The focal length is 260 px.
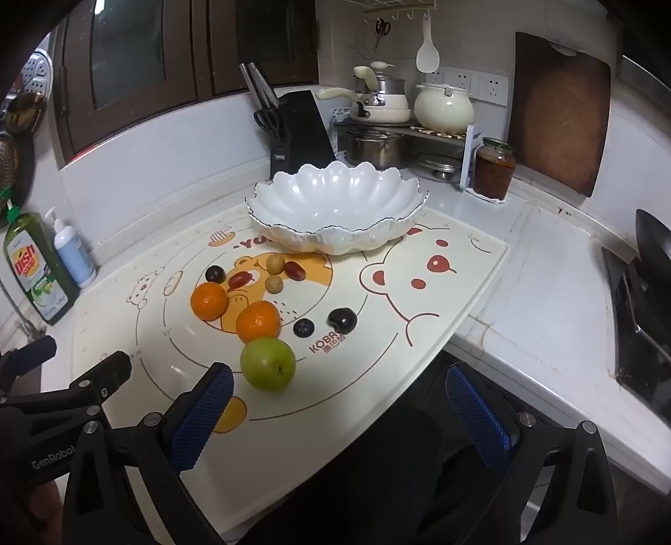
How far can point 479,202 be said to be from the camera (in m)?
0.516

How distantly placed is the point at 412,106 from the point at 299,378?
799mm

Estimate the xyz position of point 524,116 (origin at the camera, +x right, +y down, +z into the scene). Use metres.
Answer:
(0.469, -0.436, 0.416)

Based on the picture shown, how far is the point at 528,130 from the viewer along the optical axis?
1.416 feet

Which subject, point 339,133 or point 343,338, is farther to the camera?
point 339,133

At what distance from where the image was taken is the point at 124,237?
0.422 m

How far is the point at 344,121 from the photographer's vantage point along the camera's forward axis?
0.638m

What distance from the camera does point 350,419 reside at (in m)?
0.199

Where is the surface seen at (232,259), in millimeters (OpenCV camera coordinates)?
(-164, -44, 372)

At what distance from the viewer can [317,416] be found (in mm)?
201

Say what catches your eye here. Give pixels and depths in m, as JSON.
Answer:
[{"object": "large white scalloped ceramic bowl", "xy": [336, 209], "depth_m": 0.459}, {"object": "round green apple", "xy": [267, 364], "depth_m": 0.197}, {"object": "small dark blueberry", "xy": [303, 328], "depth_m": 0.259}]

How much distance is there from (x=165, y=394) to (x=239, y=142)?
58.5 cm

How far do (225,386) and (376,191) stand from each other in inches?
17.91

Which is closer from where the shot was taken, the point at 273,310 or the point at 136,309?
the point at 273,310

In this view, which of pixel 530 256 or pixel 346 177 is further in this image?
pixel 346 177

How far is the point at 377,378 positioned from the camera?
226mm

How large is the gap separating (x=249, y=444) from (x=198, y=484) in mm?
64

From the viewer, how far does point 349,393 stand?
216 mm
